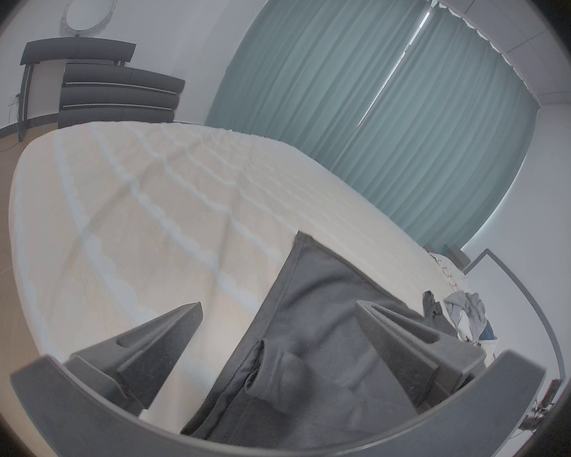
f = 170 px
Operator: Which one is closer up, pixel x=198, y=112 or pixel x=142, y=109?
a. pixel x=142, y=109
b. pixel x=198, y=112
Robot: a
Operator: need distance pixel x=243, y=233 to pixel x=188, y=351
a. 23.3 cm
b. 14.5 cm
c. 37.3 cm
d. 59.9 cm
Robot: b
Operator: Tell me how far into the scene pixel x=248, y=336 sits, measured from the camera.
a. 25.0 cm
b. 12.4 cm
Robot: b
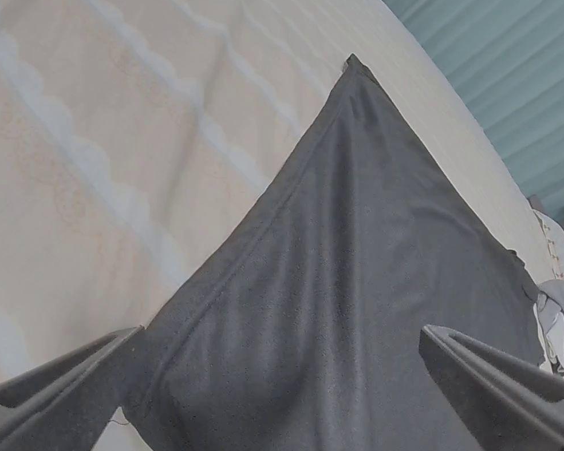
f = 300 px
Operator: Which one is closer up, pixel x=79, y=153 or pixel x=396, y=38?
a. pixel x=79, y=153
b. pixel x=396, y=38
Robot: a
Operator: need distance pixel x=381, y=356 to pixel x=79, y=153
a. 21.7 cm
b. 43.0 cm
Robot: a
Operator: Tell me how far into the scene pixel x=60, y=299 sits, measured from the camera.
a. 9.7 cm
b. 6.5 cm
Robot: a
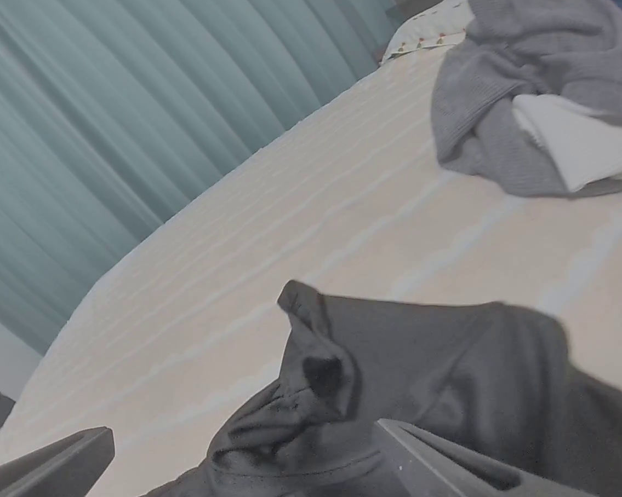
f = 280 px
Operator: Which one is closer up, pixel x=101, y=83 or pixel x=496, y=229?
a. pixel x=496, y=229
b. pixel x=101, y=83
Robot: a
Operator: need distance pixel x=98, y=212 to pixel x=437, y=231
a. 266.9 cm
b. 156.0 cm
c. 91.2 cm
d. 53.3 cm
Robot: b
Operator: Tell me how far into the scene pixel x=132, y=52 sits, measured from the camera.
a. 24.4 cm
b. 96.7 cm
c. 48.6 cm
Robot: b
